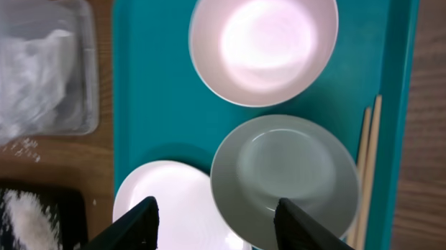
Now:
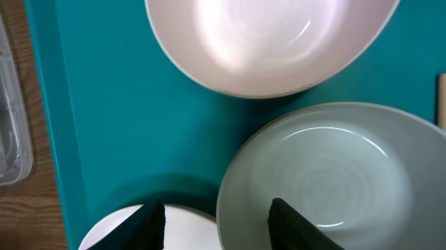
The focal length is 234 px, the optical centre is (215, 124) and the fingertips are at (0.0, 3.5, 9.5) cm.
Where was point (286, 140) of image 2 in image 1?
[263, 135]
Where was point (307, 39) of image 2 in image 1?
[289, 71]
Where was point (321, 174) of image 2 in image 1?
[283, 161]
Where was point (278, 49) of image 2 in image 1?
[270, 74]
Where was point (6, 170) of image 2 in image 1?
[80, 125]
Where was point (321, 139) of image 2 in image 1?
[286, 138]
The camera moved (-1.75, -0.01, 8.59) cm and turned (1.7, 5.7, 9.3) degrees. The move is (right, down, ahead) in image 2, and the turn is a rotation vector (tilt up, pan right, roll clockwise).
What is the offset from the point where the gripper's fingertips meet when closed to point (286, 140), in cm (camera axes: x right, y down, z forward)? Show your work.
Match in image 1: (263, 135)
Lens distortion: small
With the camera's turn undone = (263, 135) rotated by (-1.7, -5.7, -9.3) degrees = (241, 136)
Disparity in x = 241 - 286 = -45 px
Pixels from centre = 241 - 215 = 26 px
Depth = (focal length * move right - pixels from centre * move ahead) / disparity = (234 * (-1.75) - 26 * 8.59) / (-45) = (-409.5 - 223.34) / (-45) = -632.84 / (-45) = 14.1 cm
Right of the camera = (x - centre x) * depth / focal length = (286 - 215) * 14.1 / 234 = 4.3 cm
Down from the camera = (y - centre y) * depth / focal length = (140 - 124) * 14.1 / 234 = 1.0 cm
Offset = (right, down, depth) - fingertips = (4.3, 1.0, 14.1) - (0.0, 3.5, 9.5) = (4.3, -2.5, 4.6) cm
Between the fingers? no
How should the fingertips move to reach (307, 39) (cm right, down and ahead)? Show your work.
Match in image 1: (289, 71)
Lens distortion: small
With the camera's turn undone = (289, 71) rotated by (-1.7, -5.7, -9.3) degrees = (255, 70)
Disparity in x = 255 - 307 = -52 px
Pixels from centre = 255 - 215 = 40 px
Depth = (focal length * move right - pixels from centre * move ahead) / disparity = (234 * (-1.75) - 40 * 8.59) / (-52) = (-409.5 - 343.6) / (-52) = -753.1 / (-52) = 14.5 cm
Right of the camera = (x - centre x) * depth / focal length = (307 - 215) * 14.5 / 234 = 5.7 cm
Down from the camera = (y - centre y) * depth / focal length = (39 - 124) * 14.5 / 234 = -5.3 cm
Offset = (right, down, depth) - fingertips = (5.7, -5.3, 14.5) - (0.0, 3.5, 9.5) = (5.7, -8.8, 5.0) cm
Between the fingers? no
